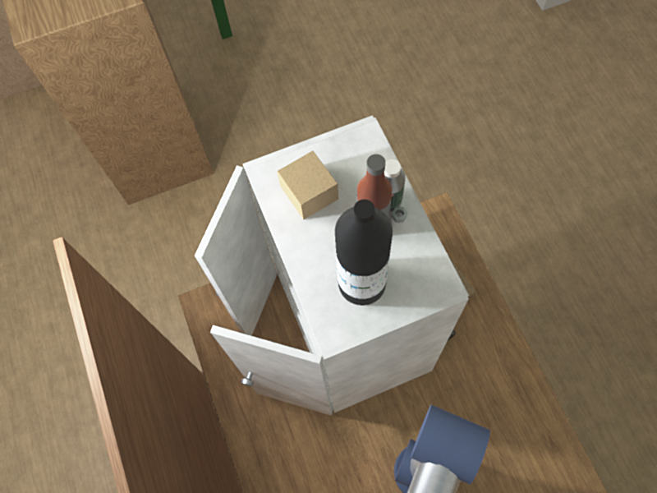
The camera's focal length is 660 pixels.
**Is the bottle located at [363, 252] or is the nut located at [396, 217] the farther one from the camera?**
the nut

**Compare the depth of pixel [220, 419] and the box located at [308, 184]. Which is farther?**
pixel [220, 419]

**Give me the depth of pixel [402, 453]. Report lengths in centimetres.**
166 cm

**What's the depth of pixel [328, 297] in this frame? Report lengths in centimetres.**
121 cm

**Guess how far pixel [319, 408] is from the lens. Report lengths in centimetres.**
168 cm

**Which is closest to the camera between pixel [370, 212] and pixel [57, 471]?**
pixel [370, 212]

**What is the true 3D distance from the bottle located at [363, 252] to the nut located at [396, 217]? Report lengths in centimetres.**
29 cm

